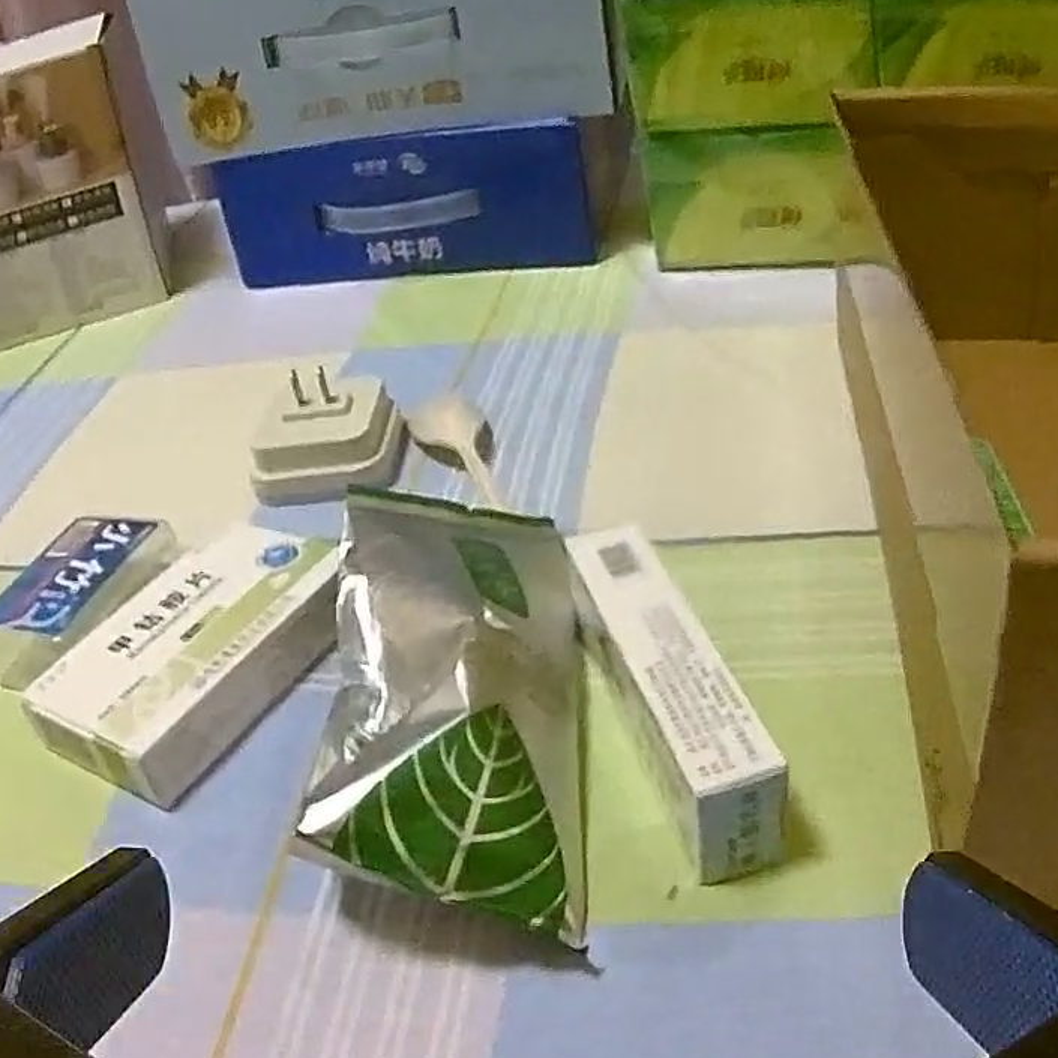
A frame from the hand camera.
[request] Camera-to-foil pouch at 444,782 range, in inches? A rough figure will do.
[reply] 12 inches.
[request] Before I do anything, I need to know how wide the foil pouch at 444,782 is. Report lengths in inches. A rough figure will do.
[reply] 3 inches.
